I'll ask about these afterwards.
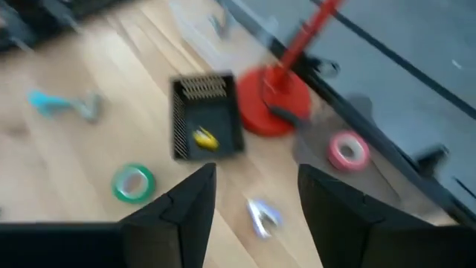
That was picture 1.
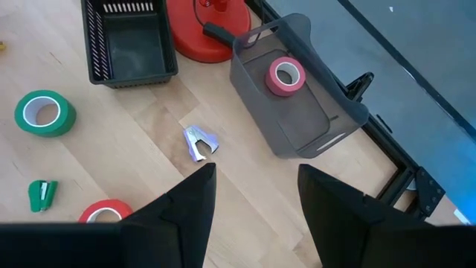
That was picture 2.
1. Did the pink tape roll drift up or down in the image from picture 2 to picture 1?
down
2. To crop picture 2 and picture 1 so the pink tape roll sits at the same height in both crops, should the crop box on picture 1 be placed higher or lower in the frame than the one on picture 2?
lower
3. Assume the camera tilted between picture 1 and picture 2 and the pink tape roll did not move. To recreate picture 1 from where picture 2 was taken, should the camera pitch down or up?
up
